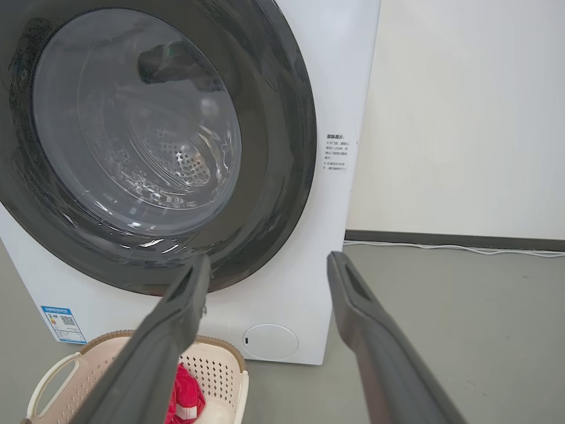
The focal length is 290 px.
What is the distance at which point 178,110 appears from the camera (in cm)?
42.6

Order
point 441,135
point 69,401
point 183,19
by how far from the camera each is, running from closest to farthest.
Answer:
1. point 183,19
2. point 69,401
3. point 441,135

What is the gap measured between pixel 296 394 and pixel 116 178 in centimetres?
52.1

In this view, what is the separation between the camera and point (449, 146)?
94.3 centimetres

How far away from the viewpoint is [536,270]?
93.5cm

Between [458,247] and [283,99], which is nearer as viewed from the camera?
[283,99]

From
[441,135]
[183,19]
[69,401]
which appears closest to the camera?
[183,19]

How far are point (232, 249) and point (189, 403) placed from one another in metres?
0.290

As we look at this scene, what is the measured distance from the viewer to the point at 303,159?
1.267ft

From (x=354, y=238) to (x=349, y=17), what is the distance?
0.827 meters

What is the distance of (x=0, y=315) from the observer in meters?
0.710

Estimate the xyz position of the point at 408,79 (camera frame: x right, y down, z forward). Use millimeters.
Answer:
(355, -372, 864)

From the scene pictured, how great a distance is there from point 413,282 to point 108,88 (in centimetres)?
88.6

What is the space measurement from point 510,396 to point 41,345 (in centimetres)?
104.1

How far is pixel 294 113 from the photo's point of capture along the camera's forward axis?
1.190 ft

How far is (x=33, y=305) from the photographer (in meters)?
0.744

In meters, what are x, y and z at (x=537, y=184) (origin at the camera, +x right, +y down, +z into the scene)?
(0.846, -0.090, 0.997)

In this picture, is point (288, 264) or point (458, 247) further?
point (458, 247)

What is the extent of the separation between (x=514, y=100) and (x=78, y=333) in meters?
1.291

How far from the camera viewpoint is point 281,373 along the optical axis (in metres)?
0.584

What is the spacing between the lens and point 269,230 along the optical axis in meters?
0.428

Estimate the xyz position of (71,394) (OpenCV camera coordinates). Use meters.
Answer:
(-0.342, 0.296, 0.418)

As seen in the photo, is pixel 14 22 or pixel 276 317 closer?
pixel 14 22
